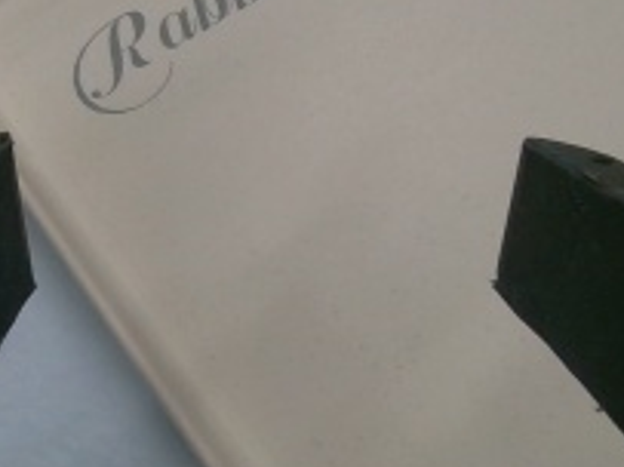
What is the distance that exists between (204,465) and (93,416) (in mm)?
32

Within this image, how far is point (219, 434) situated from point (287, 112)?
9.0 centimetres

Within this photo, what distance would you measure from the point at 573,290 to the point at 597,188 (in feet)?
0.048

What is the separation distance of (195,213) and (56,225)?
3.6cm

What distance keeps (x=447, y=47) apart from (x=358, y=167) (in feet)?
0.163

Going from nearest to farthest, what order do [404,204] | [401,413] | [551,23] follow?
[401,413]
[404,204]
[551,23]

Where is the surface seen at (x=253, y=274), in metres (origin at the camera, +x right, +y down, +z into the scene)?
(-0.015, 0.010, 0.168)

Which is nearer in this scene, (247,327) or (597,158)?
(597,158)

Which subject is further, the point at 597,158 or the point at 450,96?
the point at 450,96

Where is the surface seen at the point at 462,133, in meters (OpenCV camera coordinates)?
(0.041, -0.028, 0.192)

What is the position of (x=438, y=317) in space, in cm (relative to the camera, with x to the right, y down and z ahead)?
(3.0, 2.1, 16.9)

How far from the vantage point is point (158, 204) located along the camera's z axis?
0.569 feet

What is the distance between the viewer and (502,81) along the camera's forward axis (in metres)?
0.200

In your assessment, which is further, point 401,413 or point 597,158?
point 401,413

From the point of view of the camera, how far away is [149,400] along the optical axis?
154mm

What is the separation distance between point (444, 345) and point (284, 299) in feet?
0.131

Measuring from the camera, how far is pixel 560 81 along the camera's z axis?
20.2cm

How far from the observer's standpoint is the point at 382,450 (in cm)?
15.4

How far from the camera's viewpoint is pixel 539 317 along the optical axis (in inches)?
4.08

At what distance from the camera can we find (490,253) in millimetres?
178

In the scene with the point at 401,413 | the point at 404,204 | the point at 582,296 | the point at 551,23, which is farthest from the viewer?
the point at 551,23

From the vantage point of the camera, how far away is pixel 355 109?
0.630ft

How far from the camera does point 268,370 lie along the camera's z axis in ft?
0.520
